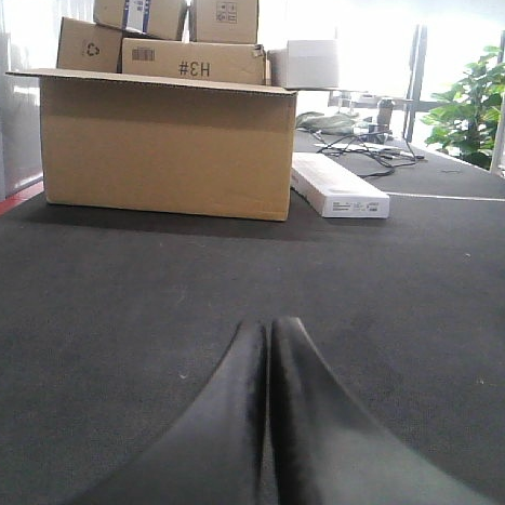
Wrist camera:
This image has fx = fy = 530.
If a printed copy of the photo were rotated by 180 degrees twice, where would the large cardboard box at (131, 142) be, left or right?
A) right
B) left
B)
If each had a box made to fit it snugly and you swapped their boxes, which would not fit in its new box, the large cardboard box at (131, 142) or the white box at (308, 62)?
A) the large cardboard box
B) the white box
A)
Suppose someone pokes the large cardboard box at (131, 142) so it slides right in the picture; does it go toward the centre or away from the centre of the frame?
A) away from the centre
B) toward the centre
B)
